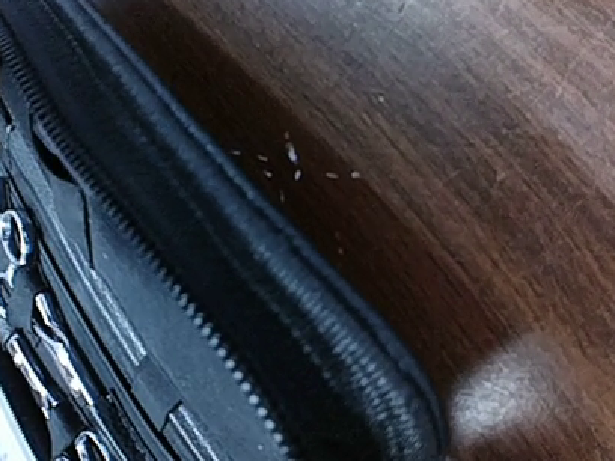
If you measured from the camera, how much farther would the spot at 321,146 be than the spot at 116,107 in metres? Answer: ~0.028 m
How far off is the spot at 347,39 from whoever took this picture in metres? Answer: ~0.103 m
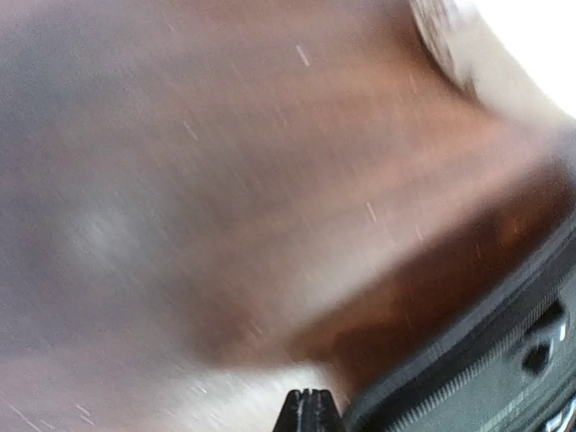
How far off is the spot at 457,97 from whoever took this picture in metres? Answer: ~0.138 m
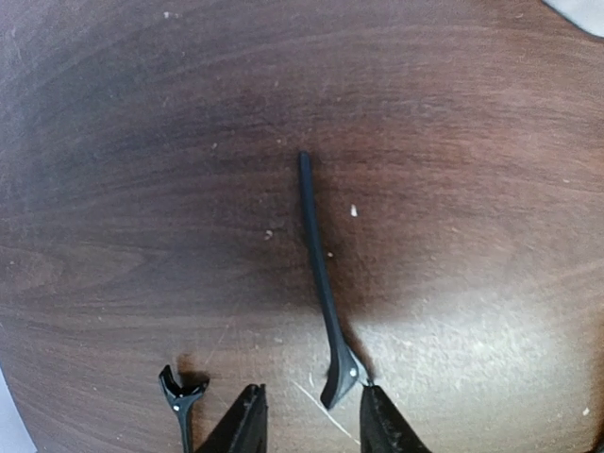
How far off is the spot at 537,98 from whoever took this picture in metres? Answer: ~0.116 m
